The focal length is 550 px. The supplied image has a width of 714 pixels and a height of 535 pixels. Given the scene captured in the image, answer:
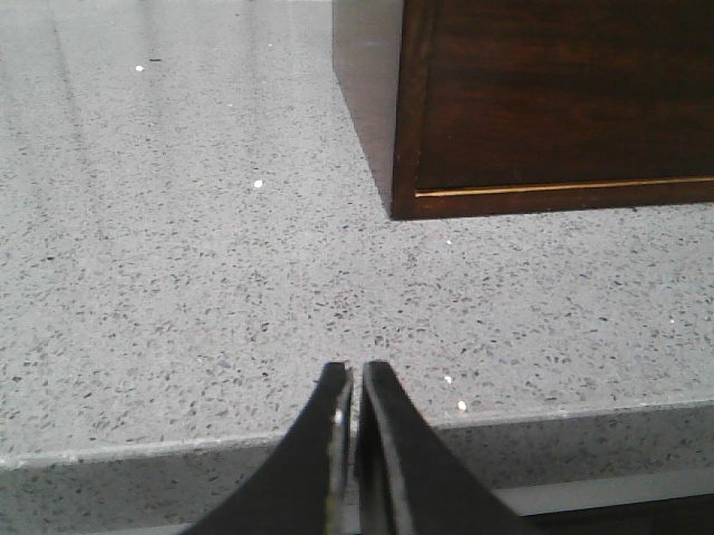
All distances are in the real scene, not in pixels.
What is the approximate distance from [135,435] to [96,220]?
12.1cm

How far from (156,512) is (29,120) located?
0.861 feet

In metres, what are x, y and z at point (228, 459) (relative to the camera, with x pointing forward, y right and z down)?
(0.161, -0.038, 0.062)

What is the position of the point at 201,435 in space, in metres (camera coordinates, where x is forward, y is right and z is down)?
(0.159, -0.045, 0.055)

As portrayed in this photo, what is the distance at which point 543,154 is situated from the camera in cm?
25.2

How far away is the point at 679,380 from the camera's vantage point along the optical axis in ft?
0.594

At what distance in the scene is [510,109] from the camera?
237 millimetres

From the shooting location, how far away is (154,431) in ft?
0.524

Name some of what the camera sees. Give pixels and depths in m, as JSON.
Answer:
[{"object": "dark wooden box", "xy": [559, 99], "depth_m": 0.238}]

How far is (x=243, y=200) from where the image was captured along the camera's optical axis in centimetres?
26.4

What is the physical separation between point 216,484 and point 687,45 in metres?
0.248

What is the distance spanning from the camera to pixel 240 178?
0.923 ft

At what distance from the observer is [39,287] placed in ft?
0.681

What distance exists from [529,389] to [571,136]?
0.416ft

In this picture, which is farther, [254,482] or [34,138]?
[34,138]

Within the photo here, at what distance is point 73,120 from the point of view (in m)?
0.335

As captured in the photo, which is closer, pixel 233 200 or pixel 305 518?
pixel 305 518

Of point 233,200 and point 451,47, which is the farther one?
point 233,200
